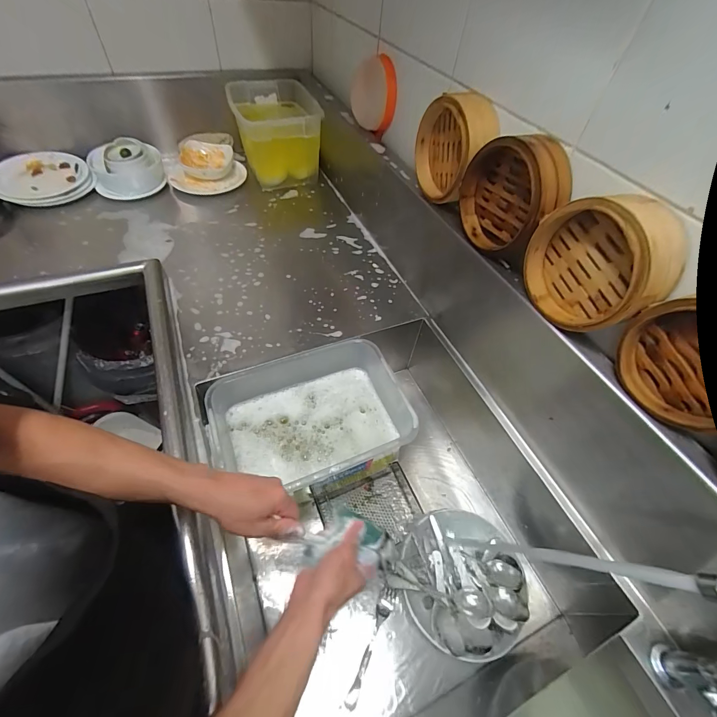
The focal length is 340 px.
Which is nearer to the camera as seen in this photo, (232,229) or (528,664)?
(528,664)

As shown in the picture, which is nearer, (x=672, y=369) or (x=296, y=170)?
(x=672, y=369)

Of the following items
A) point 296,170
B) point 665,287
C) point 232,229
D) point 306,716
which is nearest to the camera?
point 665,287

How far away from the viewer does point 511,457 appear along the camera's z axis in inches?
29.65

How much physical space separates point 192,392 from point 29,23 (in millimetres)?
1105

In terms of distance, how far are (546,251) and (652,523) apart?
1.277 ft

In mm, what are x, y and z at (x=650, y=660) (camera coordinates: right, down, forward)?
(386, 399, 446)

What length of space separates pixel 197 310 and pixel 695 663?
0.961 metres

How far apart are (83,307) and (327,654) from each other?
1.247 m

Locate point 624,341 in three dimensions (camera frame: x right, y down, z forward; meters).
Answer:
(0.325, -0.020, 0.414)

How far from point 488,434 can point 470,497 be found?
5.91 inches

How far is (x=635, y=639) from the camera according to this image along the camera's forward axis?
0.460 meters

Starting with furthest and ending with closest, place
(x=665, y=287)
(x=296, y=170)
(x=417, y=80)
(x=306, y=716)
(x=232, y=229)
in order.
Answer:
(x=296, y=170) → (x=232, y=229) → (x=417, y=80) → (x=306, y=716) → (x=665, y=287)

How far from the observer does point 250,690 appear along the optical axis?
0.307 m

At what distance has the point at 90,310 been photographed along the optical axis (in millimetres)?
1155

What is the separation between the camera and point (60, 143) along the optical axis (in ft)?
3.432

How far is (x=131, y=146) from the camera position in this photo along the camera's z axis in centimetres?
98.0

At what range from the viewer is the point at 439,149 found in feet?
2.152

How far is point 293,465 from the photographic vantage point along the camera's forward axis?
0.644 m

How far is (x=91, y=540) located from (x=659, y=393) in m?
0.613

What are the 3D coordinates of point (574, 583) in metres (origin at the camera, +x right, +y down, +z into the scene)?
(0.395, 0.412, 0.618)

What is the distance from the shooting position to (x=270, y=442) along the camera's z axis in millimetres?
667

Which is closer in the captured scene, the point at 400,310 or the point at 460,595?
the point at 460,595
